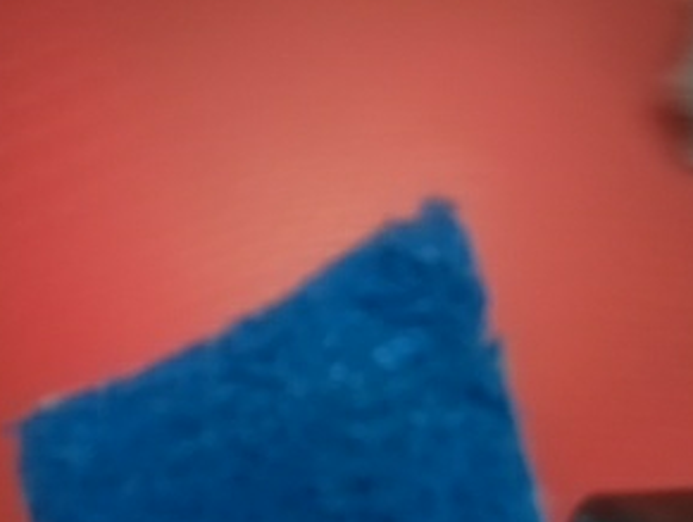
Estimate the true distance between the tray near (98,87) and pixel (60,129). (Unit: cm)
1.6

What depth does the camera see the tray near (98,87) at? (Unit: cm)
22.5

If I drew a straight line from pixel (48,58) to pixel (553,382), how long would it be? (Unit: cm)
16.8

